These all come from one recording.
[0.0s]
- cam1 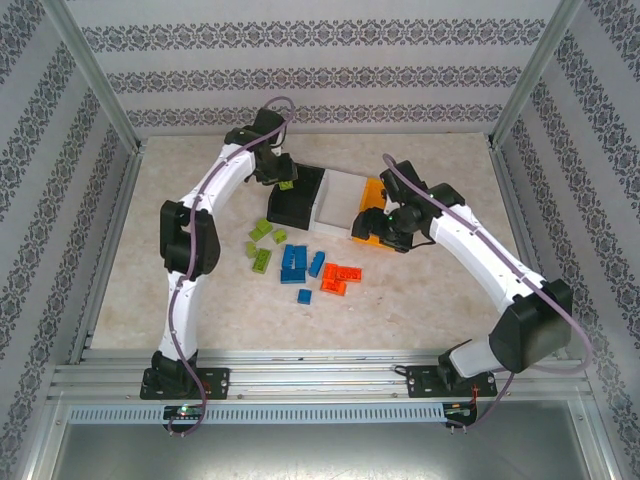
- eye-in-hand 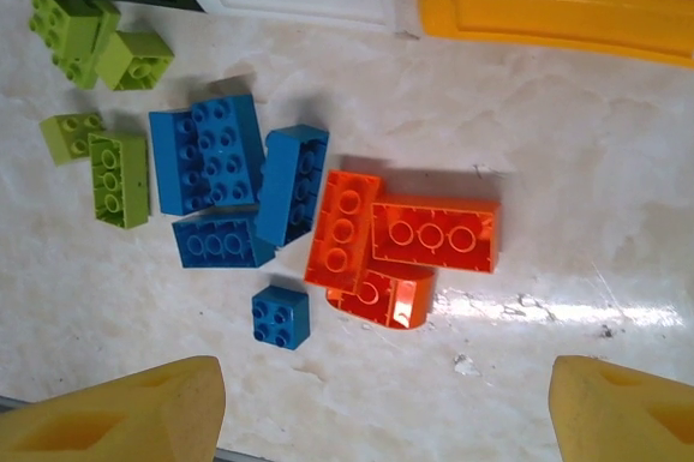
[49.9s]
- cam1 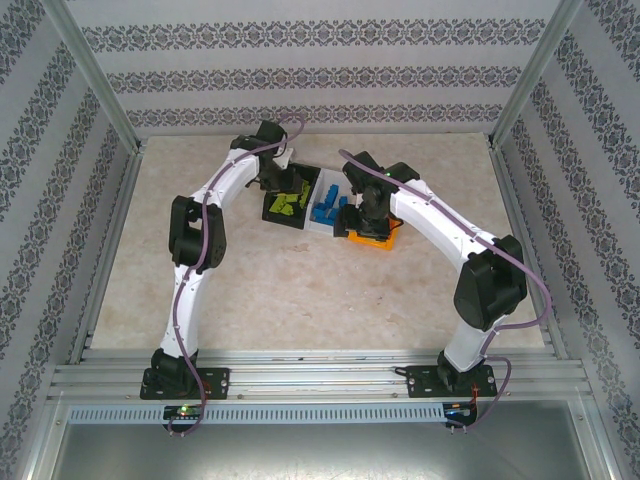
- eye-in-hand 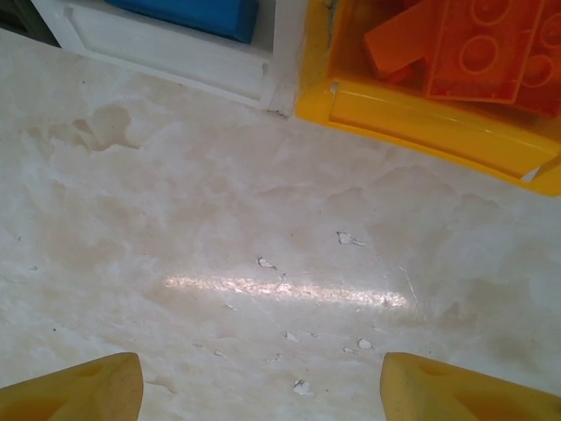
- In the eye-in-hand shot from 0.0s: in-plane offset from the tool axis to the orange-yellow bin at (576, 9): Right: 6.9 cm; up: 6.1 cm.
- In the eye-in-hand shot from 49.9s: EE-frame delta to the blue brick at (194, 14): Left: 2.8 cm; up: 8.7 cm; forward: 11.7 cm.
